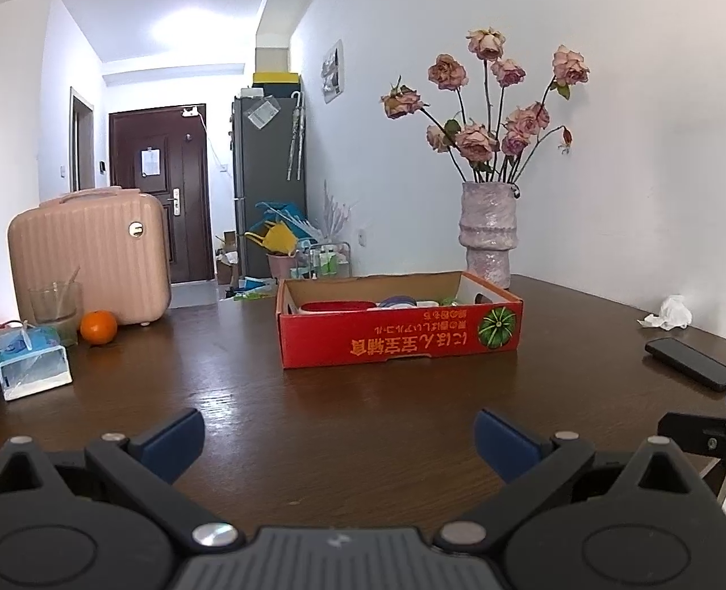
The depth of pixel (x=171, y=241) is 4.576 metres.
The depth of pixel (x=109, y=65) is 3.554 metres.
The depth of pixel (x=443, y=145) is 0.922 metres.
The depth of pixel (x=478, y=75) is 1.175 metres.
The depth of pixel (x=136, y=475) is 0.070 metres.
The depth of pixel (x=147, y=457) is 0.094 metres.
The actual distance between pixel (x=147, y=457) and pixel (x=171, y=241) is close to 5.028 metres.
